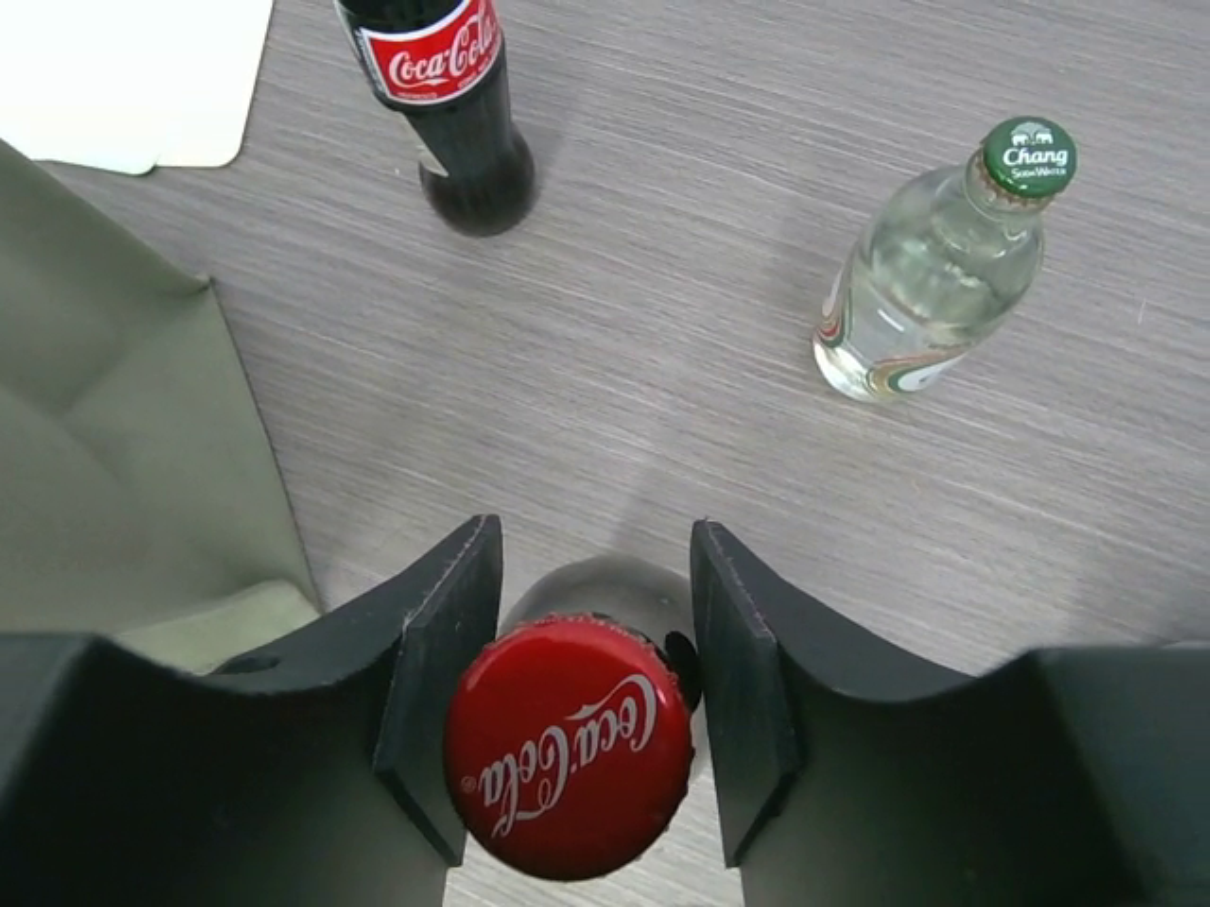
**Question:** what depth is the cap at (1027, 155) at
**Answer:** 8.4 inches

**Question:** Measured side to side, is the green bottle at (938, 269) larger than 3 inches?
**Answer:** No

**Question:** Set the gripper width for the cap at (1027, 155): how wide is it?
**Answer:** 1.1 inches

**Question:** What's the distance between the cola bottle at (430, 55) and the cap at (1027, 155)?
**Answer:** 8.2 inches

